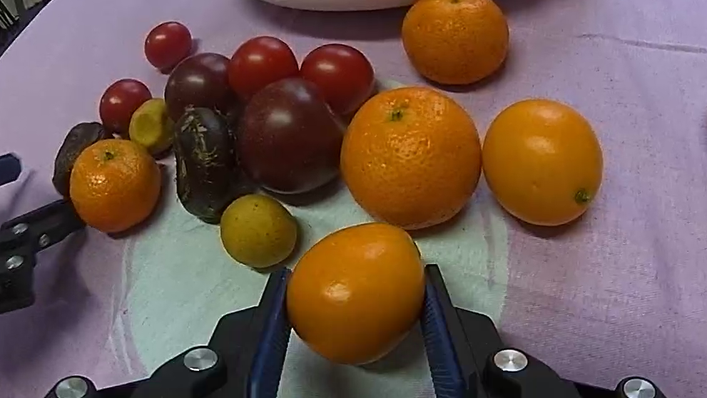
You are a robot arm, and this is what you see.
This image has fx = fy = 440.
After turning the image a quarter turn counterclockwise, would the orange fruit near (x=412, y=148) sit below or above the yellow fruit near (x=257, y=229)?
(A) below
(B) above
B
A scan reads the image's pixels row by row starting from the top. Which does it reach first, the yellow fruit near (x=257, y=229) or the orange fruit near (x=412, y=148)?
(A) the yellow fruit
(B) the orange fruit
B
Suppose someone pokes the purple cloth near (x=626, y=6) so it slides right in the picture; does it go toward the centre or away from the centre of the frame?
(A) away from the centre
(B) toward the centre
A
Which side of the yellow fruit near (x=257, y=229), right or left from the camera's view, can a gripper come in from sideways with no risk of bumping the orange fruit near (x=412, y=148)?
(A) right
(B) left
B
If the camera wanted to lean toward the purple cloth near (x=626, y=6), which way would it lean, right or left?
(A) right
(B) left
A
